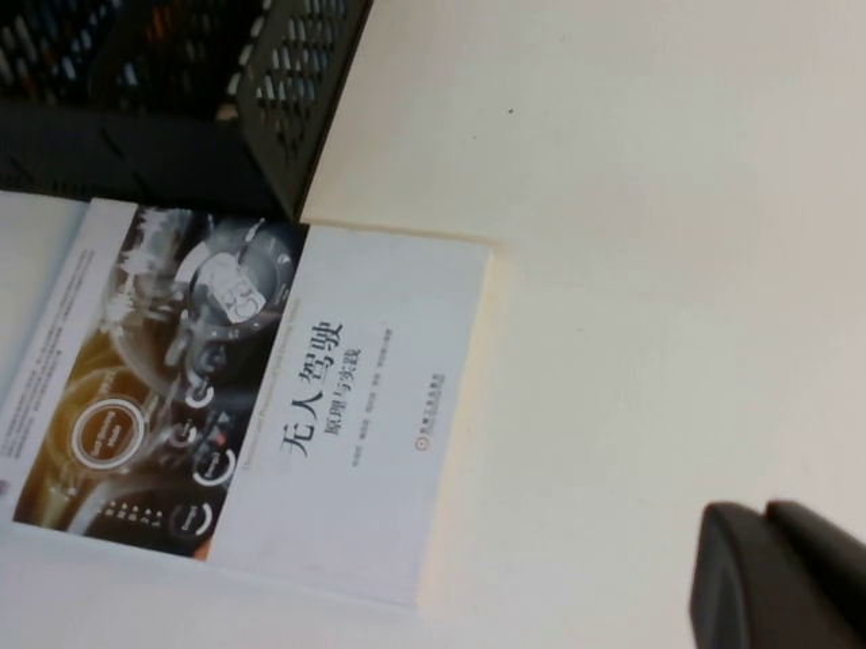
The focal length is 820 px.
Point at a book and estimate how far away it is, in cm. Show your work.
Location: (236, 391)
Edge pixels: (199, 560), (267, 222)
Span in the image = √((267 - 199)² + (560 - 222)²) = 345 px
Real span ≈ 19.3 cm
Depth = focal length × real span / span in the image = 820 × 19.3 / 345 = 45.9 cm
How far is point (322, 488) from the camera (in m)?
0.409
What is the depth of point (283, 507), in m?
0.409
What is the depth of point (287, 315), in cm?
45.3
